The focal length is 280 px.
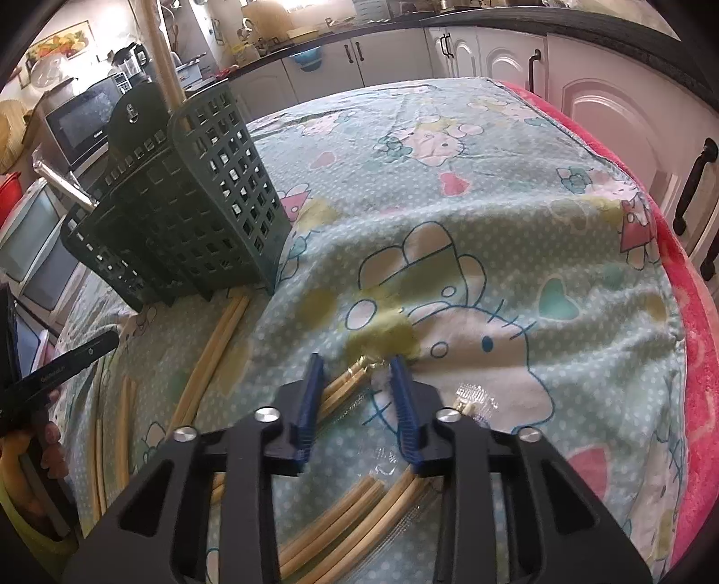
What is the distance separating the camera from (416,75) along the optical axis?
118.0 cm

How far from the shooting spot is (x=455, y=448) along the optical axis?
0.208ft

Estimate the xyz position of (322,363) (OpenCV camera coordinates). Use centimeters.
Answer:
(-1.5, 3.0, 11.8)

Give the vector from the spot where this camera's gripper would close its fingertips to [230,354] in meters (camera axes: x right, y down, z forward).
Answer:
(-0.075, -0.003, 0.016)

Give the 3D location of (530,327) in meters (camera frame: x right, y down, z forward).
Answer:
(0.082, 0.015, 0.111)

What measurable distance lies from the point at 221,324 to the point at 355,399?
0.097 metres

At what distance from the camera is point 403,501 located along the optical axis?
0.082 m

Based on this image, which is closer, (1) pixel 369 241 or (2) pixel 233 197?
(2) pixel 233 197

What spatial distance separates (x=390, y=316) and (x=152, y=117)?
0.707 ft

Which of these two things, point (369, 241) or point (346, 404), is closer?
point (346, 404)

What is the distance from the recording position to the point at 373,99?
1.200 feet

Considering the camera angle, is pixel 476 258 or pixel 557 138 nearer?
pixel 476 258

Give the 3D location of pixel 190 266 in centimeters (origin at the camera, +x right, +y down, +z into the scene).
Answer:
(-11.2, -1.9, 16.0)

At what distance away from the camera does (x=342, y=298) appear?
0.491 feet

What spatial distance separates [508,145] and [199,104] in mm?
249

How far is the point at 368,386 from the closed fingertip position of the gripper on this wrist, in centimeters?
1.2

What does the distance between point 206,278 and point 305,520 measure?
15.9 centimetres

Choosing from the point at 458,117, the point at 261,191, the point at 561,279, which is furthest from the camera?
the point at 458,117

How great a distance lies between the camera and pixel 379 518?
0.263ft

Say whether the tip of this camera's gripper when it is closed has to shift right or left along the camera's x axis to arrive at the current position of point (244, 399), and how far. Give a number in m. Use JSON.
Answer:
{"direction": "left", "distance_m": 0.058}

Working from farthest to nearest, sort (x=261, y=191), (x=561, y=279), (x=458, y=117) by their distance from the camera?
(x=458, y=117)
(x=261, y=191)
(x=561, y=279)

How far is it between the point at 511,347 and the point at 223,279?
0.175m

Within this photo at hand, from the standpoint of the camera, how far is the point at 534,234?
131 millimetres

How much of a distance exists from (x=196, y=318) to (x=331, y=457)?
0.446ft

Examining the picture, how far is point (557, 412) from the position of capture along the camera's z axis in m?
0.084

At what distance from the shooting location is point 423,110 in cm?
29.2

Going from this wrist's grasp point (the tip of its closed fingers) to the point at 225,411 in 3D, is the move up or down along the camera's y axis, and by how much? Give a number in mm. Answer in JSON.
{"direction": "down", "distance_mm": 23}
